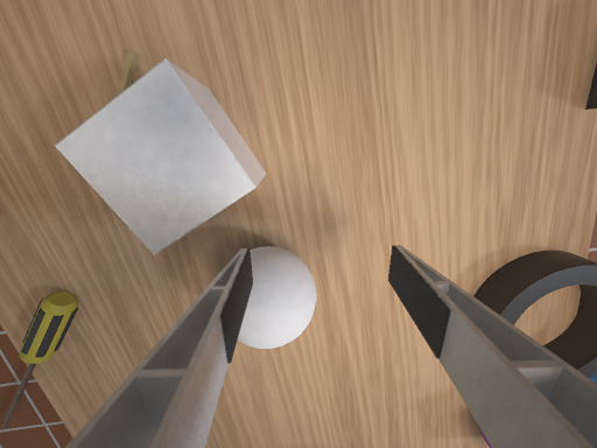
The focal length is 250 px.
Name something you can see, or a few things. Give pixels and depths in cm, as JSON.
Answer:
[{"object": "block", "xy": [163, 155], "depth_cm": 9.8}, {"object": "screwdriver", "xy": [44, 336], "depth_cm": 16.2}, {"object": "ball", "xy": [278, 299], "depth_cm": 12.2}]

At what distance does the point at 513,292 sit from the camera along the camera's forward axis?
0.539 feet

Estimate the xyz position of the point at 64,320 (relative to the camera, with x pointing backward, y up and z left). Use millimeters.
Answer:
(-165, -63, 152)

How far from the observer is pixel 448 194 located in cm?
16.4

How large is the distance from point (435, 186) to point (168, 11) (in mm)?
179

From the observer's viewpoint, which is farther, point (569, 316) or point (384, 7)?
point (569, 316)

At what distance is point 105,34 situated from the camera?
0.430ft

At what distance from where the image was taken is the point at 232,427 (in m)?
0.218

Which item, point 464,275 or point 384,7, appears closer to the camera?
point 384,7

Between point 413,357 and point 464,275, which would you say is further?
point 413,357

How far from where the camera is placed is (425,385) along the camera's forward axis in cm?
21.3

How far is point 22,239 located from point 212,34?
0.173 m

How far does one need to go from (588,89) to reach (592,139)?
1.22 inches

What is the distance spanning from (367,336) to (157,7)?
0.243 metres

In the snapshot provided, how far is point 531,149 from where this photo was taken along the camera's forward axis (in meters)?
0.158

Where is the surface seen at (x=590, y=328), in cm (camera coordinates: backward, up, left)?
(-18.8, -7.8, -21.7)

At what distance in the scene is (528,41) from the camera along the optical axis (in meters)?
0.140

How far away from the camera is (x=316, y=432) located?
224 mm
